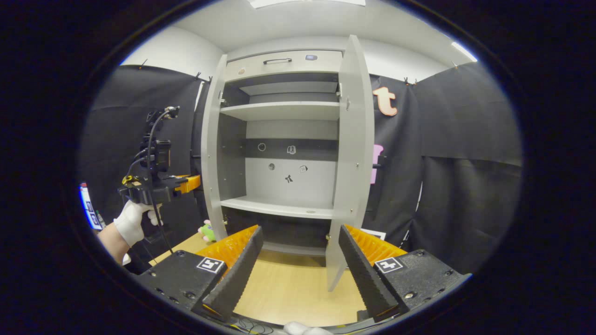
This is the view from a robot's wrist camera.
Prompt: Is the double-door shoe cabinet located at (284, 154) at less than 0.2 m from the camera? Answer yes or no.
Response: no

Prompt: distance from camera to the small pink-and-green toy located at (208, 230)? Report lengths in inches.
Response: approx. 9.8 in

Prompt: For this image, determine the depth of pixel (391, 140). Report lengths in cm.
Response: approx. 34.4 cm

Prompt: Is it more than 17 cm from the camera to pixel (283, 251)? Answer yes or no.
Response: yes

